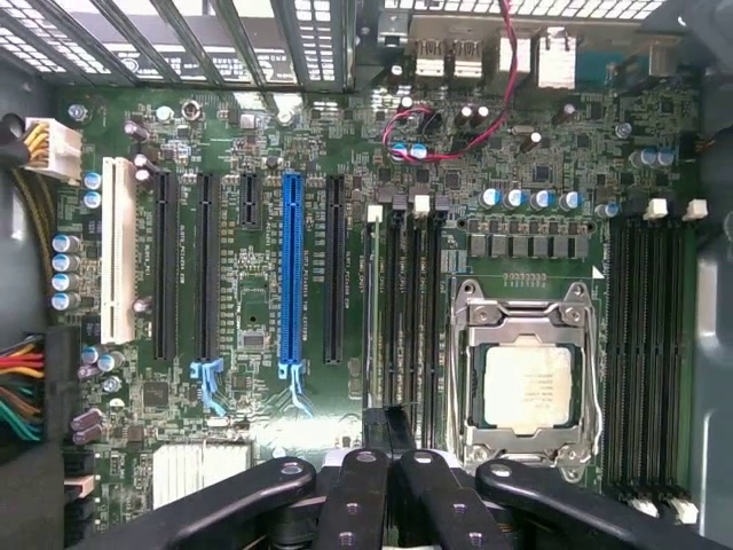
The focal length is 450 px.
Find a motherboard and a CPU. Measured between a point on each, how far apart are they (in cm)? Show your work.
Motherboard: pixel (251, 150), depth ~ 22.1 cm
CPU: pixel (527, 387), depth ~ 22.1 cm
Offset across the image ~ 17.9 cm
Depth offset = 22.1 - 22.1 = 0.0 cm
Straight-line distance = sqrt(offset across the image**2 + depth offset**2) = sqrt(17.9**2 + 0.0**2) = 17.9 cm
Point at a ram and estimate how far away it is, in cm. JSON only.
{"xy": [371, 308], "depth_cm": 22.3}
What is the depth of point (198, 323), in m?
0.21
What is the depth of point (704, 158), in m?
0.23
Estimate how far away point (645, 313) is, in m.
0.23
